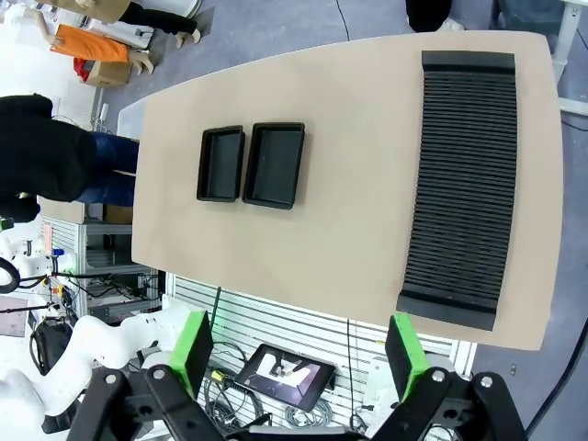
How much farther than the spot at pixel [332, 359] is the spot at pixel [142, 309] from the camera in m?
1.340 metres
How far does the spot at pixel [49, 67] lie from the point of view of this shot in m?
2.372 metres
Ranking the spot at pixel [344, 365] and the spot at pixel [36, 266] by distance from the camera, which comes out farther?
the spot at pixel [36, 266]
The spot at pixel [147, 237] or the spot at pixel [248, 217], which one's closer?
the spot at pixel [248, 217]
